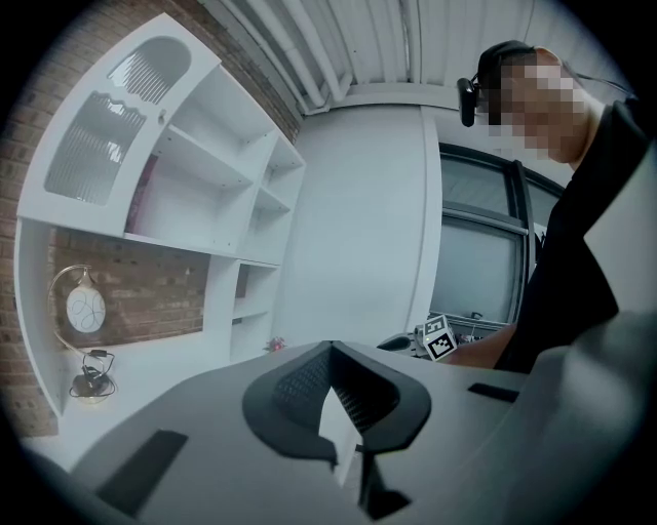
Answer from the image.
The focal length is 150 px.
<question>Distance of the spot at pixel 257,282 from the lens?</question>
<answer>34.9 inches.</answer>
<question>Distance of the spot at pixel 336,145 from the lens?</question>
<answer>41.5 inches.</answer>
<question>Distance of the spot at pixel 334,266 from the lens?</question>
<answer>37.1 inches.</answer>
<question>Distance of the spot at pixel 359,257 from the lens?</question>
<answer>35.5 inches.</answer>
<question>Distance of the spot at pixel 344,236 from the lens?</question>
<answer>37.3 inches.</answer>
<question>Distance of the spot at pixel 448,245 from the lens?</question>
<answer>40.0 inches.</answer>
